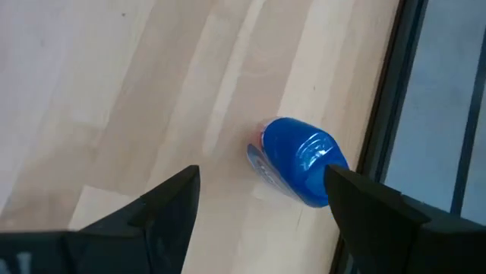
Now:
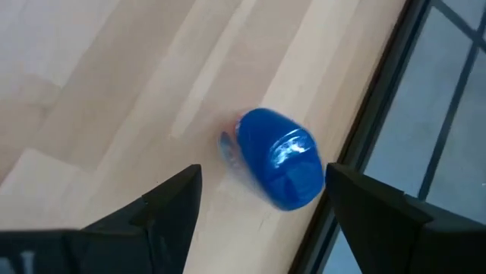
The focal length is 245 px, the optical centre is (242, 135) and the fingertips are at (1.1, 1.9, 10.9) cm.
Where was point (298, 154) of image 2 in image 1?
[323, 155]
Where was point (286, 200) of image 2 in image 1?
[317, 199]
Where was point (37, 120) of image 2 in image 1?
[88, 160]
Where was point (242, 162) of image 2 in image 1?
[271, 169]
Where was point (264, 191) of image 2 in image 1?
[295, 193]
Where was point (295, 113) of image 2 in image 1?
[313, 113]
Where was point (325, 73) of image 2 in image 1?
[335, 70]
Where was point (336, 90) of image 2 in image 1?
[349, 84]
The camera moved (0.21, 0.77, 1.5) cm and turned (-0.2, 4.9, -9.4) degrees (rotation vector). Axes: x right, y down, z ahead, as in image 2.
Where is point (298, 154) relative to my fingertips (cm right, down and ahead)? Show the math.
Same point in image 1: (323, 155)
Lens distortion: small
Corrected for the turn = (323, 155) rotated by (0.2, -4.9, 9.4) degrees = (296, 165)
Shift in y = 165 - 154 = 11 px
Pixels from centre = 165 - 135 = 30 px
Depth = (focal length * move down - pixels from centre * move ahead) / shift = (245 * 0.77 - 30 * 1.5) / 11 = (188.65 - 45) / 11 = 143.65 / 11 = 13.1 cm
Right of the camera = (x - centre x) * depth / focal length = (298 - 242) * 13.1 / 245 = 3.0 cm
Down from the camera = (y - centre y) * depth / focal length = (154 - 135) * 13.1 / 245 = 1.0 cm
From the fingertips = (right, down, depth) - fingertips = (3.0, 1.0, 13.1) - (1.1, 1.9, 10.9) = (1.9, -0.9, 2.2) cm
Between the fingers? no
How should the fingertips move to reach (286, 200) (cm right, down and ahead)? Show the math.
Same point in image 1: (317, 199)
Lens distortion: small
Corrected for the turn = (317, 199) rotated by (0.2, -4.9, 9.4) degrees = (284, 206)
Shift in y = 206 - 200 = 6 px, too small to triangulate
Estimated depth ≈ 13.8 cm
Right of the camera = (x - centre x) * depth / focal length = (286 - 242) * 13.8 / 245 = 2.5 cm
Down from the camera = (y - centre y) * depth / focal length = (200 - 135) * 13.8 / 245 = 3.7 cm
From the fingertips = (right, down, depth) - fingertips = (2.5, 3.7, 13.8) - (1.1, 1.9, 10.9) = (1.4, 1.8, 2.9) cm
Between the fingers? no
